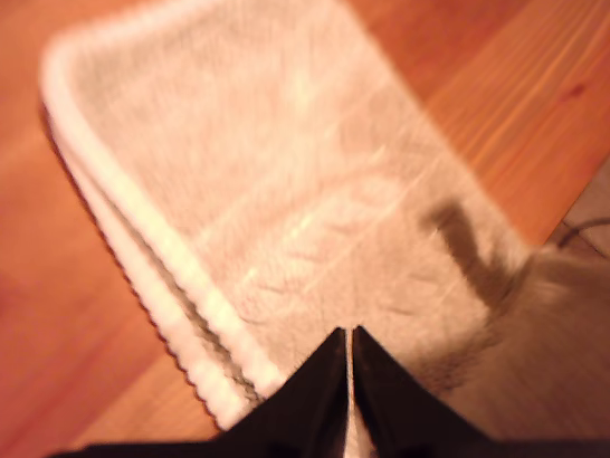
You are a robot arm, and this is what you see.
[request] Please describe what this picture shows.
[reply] A folded, light-coloured cloth with a thick stitched edge lies on a wooden surface, with dark gripper parts visible at the bottom of the view.
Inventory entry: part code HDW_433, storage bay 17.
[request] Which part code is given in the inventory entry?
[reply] HDW_433
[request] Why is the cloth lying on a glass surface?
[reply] The cloth is in fact lying on a wooden surface.
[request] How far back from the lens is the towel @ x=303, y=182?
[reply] I'd estimate 21.4cm.
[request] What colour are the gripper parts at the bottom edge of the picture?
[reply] Black or very dark
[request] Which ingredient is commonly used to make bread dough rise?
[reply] Yeast
